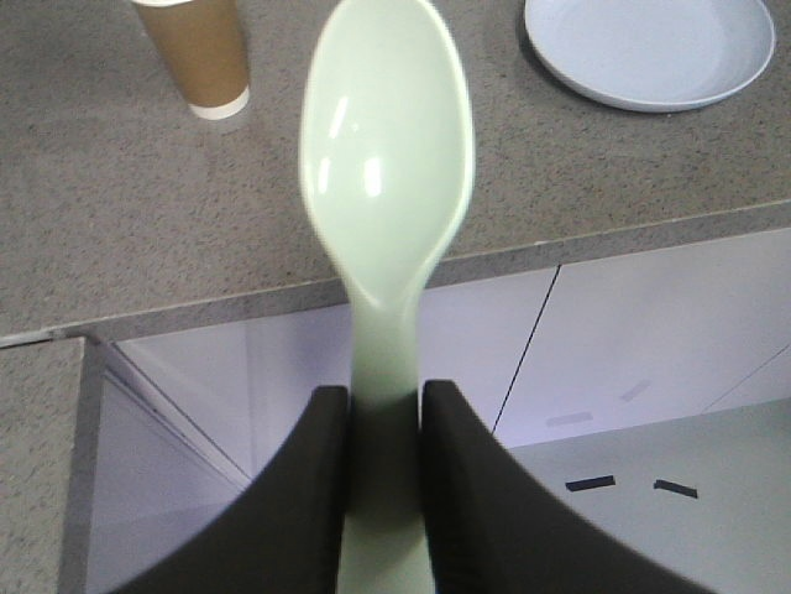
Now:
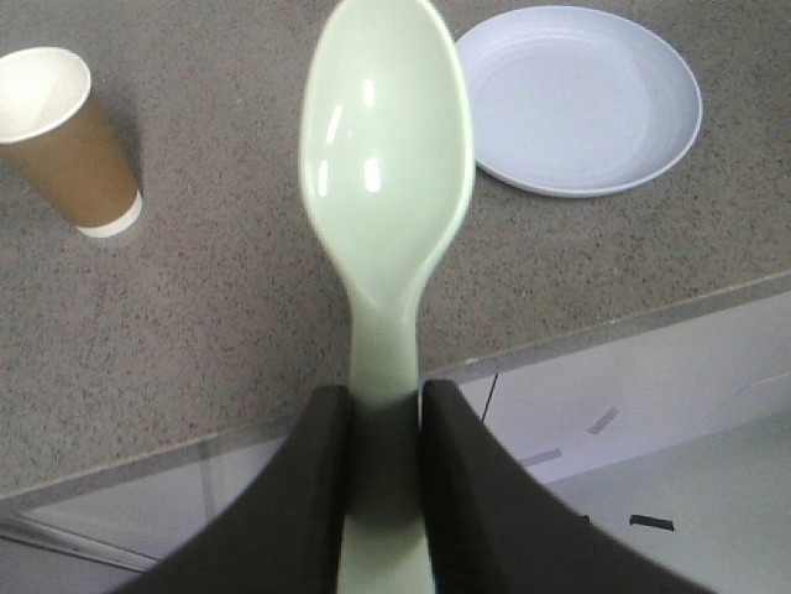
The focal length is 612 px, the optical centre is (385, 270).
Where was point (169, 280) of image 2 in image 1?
[272, 158]
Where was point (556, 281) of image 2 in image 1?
[624, 183]
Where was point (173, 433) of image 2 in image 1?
[273, 278]
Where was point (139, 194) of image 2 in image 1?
[247, 86]
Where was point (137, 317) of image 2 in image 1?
[243, 185]
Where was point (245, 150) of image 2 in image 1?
hidden
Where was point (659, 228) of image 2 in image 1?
[724, 145]
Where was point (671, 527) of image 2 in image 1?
[695, 495]
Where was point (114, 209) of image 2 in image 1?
[226, 95]
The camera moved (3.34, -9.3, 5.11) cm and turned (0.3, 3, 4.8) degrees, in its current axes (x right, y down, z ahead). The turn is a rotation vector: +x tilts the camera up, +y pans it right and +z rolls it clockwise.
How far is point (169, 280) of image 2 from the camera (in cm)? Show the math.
Match in image 1: (272, 158)
Lens distortion: small
With the camera's turn undone = (272, 158) rotated by (-0.3, -3, -4.8) degrees = (230, 171)
Shift in y = 171 − 280 = -109 px
Pixels from centre = 171 − 270 = -99 px
Depth = (focal length × move down − pixels from centre × move ahead) ÷ shift = (612 × (-9.3) − (-99) × 5.11) ÷ (-109) = (-5691.6 − (-505.89)) ÷ (-109) = -5185.71 ÷ (-109) = 47.6 cm
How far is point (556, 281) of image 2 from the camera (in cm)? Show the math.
Match in image 1: (624, 183)
Lens distortion: small
With the camera's turn undone = (624, 183) rotated by (-0.3, -3, -4.8) degrees = (580, 170)
Shift in y = 170 − 281 = -111 px
Pixels from centre = 170 − 270 = -100 px
Depth = (focal length × move down − pixels from centre × move ahead) ÷ shift = (612 × (-9.3) − (-100) × 5.11) ÷ (-111) = (-5691.6 − (-511)) ÷ (-111) = -5180.6 ÷ (-111) = 46.7 cm
